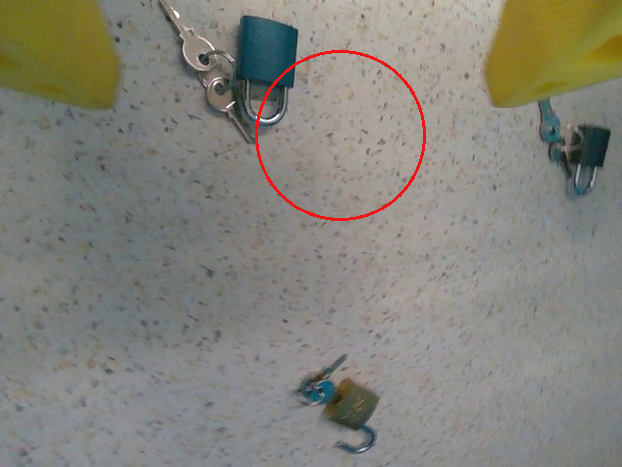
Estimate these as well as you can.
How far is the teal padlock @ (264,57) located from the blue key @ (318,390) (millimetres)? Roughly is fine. 170
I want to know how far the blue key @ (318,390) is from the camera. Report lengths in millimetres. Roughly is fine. 209
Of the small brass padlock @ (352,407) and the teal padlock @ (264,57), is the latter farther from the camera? no
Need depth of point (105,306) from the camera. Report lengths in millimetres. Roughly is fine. 157
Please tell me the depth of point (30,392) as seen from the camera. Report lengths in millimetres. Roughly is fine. 150
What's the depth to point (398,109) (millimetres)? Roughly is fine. 204
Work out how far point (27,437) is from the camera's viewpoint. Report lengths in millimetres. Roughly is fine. 153
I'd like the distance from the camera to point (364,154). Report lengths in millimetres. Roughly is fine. 200
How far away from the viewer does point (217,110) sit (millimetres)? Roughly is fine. 162
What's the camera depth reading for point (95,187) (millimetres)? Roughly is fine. 147
